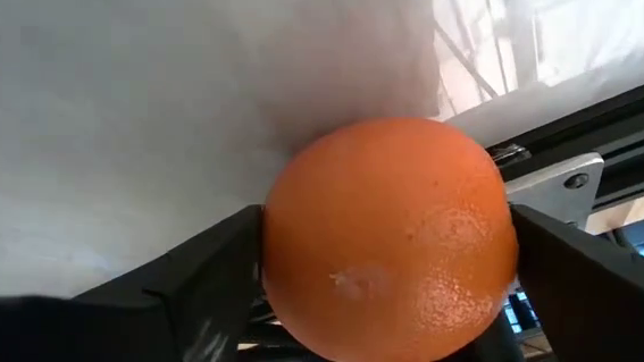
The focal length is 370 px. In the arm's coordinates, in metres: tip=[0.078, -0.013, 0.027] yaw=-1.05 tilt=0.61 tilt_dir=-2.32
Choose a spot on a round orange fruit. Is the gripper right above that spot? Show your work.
Round orange fruit: pixel (389, 236)
Where the gripper would land: (358, 135)
Gap right in the image: about -0.004 m
Gap up in the image: about 0.023 m, ignoring height (the point only appears below the landing spot because of the viewpoint)
Image right, in the arm's axes = (cos(yaw), sin(yaw)) = (cos(-1.05), sin(-1.05)) = (0.498, -0.867)
Image up, in the arm's axes = (-sin(yaw), cos(yaw)) = (0.867, 0.498)
Move = gap right * image right + gap up * image up = -0.004 * (0.498, -0.867) + 0.023 * (0.867, 0.498) = (0.018, 0.015) m
Target = tip + move = (0.078, -0.013) + (0.018, 0.015) = (0.096, 0.002) m
Distance to move = sqrt(0.018^2 + 0.015^2) = 0.023 m
Lined up (within 0.02 m)? 0.023 >= 0.02, so no
